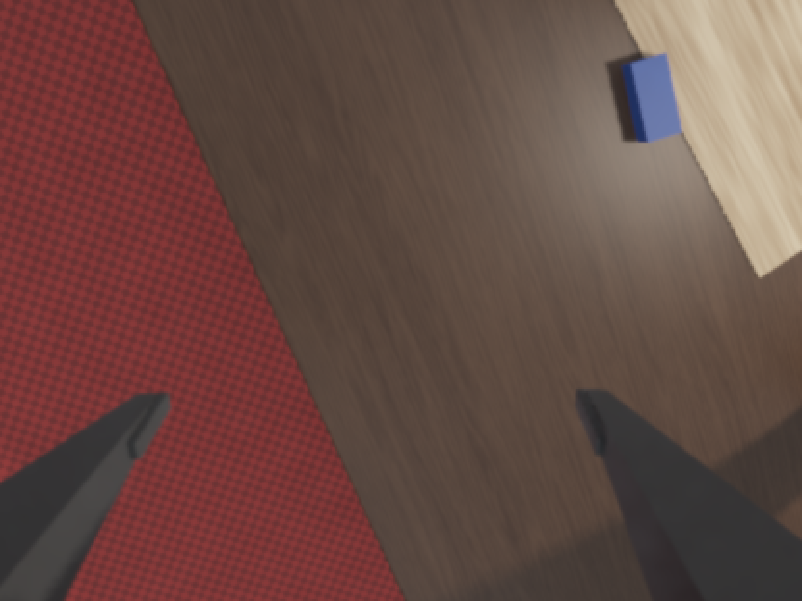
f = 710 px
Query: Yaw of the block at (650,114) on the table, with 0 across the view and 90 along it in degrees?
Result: 73°.
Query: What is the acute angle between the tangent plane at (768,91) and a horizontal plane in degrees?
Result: 0°.
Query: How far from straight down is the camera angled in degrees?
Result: 15°.
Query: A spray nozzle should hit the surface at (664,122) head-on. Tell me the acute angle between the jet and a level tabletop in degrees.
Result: 90°.
